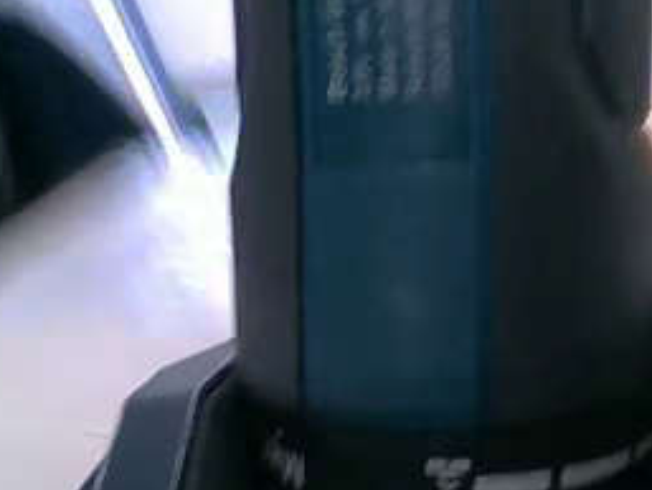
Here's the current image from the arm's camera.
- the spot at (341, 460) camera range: 77 millimeters
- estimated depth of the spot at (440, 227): 72 millimeters
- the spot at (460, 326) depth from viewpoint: 72 millimeters
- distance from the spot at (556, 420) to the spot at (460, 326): 11 millimeters
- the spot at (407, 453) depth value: 75 millimeters
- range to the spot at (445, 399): 73 millimeters
